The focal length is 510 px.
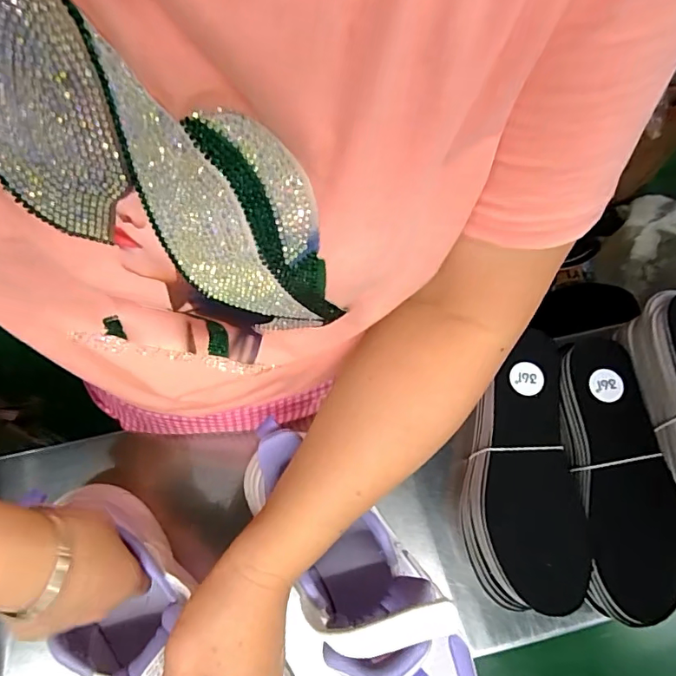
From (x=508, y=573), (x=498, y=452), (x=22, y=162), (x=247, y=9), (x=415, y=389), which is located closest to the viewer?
(x=247, y=9)

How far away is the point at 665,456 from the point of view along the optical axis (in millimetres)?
393

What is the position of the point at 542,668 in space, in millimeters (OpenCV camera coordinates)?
(166, 273, 394)

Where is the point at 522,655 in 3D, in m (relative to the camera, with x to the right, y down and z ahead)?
(0.151, 0.265, 0.397)

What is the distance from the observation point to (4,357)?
1.352 m

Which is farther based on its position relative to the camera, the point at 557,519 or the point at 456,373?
the point at 557,519

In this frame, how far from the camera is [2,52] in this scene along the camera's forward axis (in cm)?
14.5

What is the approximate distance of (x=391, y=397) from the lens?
0.264m

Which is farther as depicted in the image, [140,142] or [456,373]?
[456,373]

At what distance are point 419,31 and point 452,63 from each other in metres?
0.013

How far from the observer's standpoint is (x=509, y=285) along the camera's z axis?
0.257m

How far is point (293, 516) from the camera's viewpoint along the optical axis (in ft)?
0.838

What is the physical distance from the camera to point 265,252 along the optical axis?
0.186 metres

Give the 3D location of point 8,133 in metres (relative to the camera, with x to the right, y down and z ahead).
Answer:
(-0.103, -0.062, 0.159)

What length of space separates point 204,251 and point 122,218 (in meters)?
0.031

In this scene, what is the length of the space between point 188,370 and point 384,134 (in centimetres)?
16.6

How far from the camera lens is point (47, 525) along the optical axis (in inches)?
9.17

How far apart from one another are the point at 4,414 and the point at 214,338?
894mm

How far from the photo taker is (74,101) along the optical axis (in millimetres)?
158

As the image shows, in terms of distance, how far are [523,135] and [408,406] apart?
0.132m

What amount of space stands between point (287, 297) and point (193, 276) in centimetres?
3.7

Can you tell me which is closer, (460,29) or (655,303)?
(460,29)

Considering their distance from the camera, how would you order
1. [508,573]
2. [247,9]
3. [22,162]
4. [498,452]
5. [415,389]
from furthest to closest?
[498,452] > [508,573] > [415,389] > [22,162] > [247,9]
